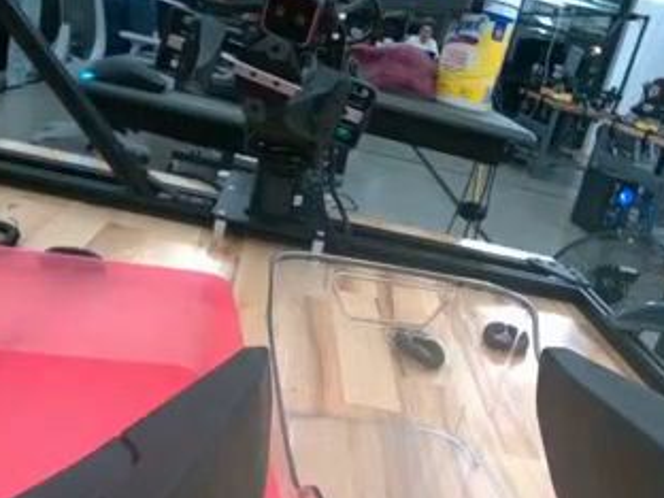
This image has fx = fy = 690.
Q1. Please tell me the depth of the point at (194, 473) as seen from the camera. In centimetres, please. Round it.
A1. Looks like 7 cm.

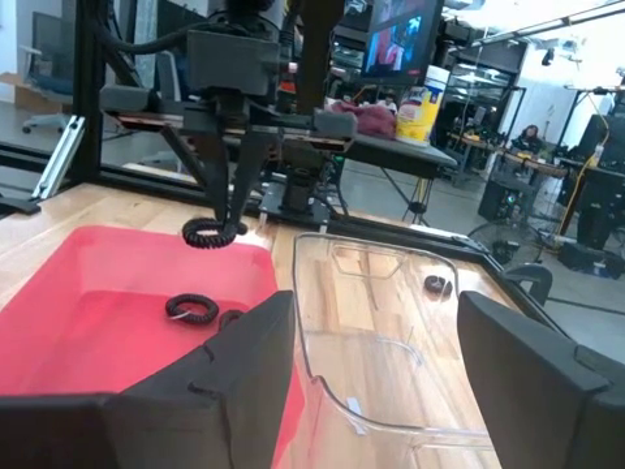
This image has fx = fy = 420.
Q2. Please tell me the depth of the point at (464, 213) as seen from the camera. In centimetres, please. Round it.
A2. Looks like 426 cm.

